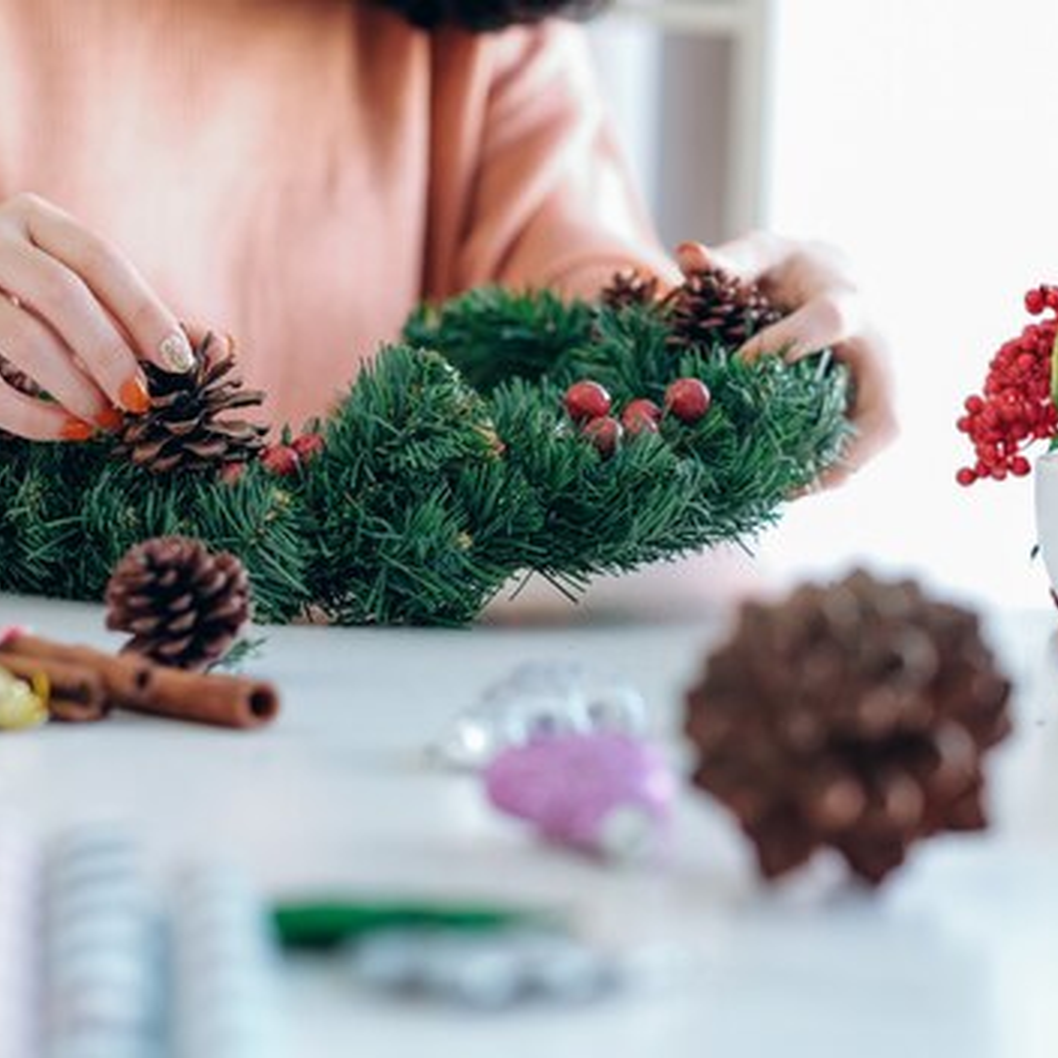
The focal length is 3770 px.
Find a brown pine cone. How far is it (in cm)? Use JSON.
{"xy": [849, 725], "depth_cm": 88.0}
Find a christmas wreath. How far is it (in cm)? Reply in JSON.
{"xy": [383, 464], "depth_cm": 122.8}
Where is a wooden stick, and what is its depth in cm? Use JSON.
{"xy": [151, 683], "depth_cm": 105.7}
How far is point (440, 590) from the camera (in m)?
1.241
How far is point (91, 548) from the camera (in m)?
1.269
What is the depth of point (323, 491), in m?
1.231
